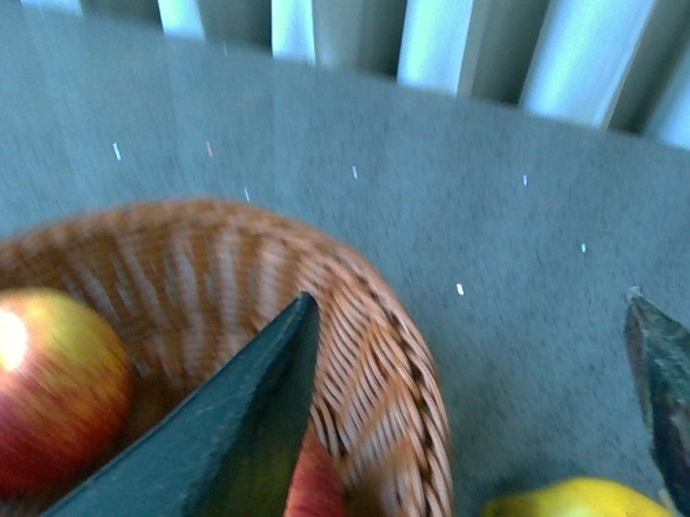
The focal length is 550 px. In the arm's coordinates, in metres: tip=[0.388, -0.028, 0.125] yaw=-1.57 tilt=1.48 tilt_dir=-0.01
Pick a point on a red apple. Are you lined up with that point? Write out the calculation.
Red apple: pixel (54, 359)
Going straight down, the gripper lands: below the image
Error right in the image ≈ -0.116 m
Error up in the image ≈ 0.050 m
Image right, in the arm's axes = (cos(yaw), sin(yaw)) = (cos(-1.57), sin(-1.57)) = (0.001, -1.000)
Image up, in the arm's axes = (-sin(yaw), cos(yaw)) = (1.000, 0.001)
Move = error right × image right + error up × image up = -0.116 × (0.001, -1.000) + 0.050 × (1.000, 0.001) = (0.050, 0.116) m
Target = tip + move = (0.388, -0.028) + (0.050, 0.116) = (0.438, 0.088) m
Length of the move = √(0.050² + 0.116²) = 0.126 m
Lined up (within 0.02 m)? 0.126 ≥ 0.02, so no
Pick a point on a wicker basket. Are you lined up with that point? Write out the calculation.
Wicker basket: pixel (188, 277)
Going straight down, the gripper lands: below the image
Error right in the image ≈ -0.098 m
Error up in the image ≈ 0.132 m
Image right, in the arm's axes = (cos(yaw), sin(yaw)) = (cos(-1.57), sin(-1.57)) = (0.001, -1.000)
Image up, in the arm's axes = (-sin(yaw), cos(yaw)) = (1.000, 0.001)
Move = error right × image right + error up × image up = -0.098 × (0.001, -1.000) + 0.132 × (1.000, 0.001) = (0.132, 0.098) m
Target = tip + move = (0.388, -0.028) + (0.132, 0.098) = (0.520, 0.070) m
Length of the move = √(0.132² + 0.098²) = 0.164 m
Lined up (within 0.02 m)? 0.164 ≥ 0.02, so no
